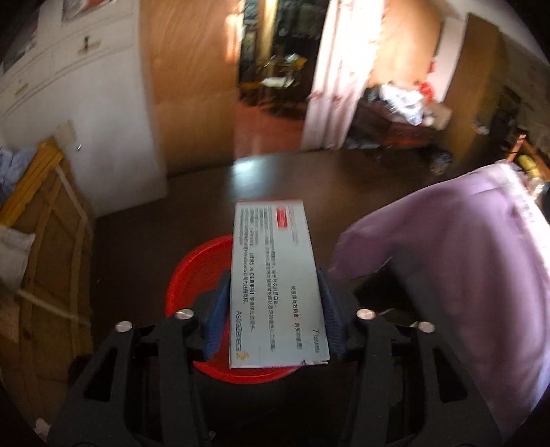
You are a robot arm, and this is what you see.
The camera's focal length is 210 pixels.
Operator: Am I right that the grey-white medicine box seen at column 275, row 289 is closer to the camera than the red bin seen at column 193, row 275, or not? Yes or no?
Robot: Yes
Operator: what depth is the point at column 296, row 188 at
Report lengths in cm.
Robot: Approx. 130.6 cm
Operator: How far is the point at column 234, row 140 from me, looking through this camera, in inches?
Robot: Approx. 56.7 in
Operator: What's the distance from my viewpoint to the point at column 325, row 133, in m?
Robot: Approx. 1.708 m
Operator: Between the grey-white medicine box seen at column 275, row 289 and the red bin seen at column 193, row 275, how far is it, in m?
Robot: Approx. 0.220 m
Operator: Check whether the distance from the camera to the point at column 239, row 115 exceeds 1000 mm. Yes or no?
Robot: Yes
